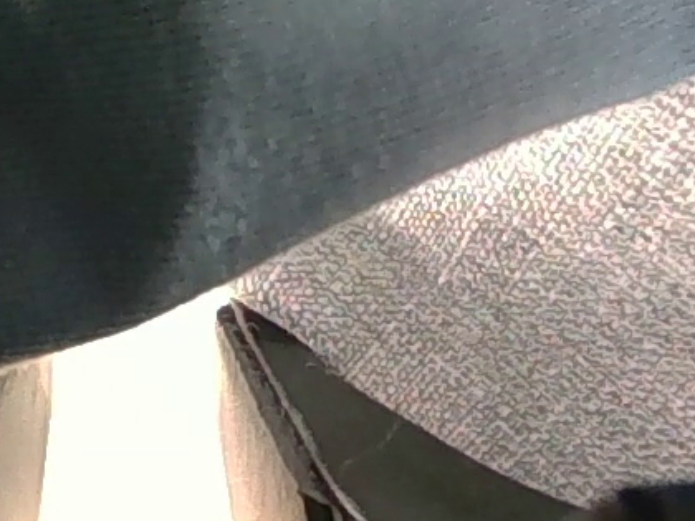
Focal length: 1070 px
Prompt: I want to know how far the spot at pixel column 373, row 245 is from the camera.
Options: 37cm | 13cm | 22cm | 61cm
Response: 13cm

Prompt: What depth does the camera see the spot at pixel column 563, row 181 at?
Options: 11cm | 22cm | 16cm
Response: 11cm

Prompt: Looking at this photo, what's the depth of the spot at pixel column 252, row 329?
Options: 12cm | 42cm | 18cm | 28cm
Response: 12cm

Prompt: Please identify which of the spot at pixel column 301, row 255 and the spot at pixel column 518, row 237 is nearest the camera.
Options: the spot at pixel column 518, row 237 | the spot at pixel column 301, row 255
Response: the spot at pixel column 518, row 237

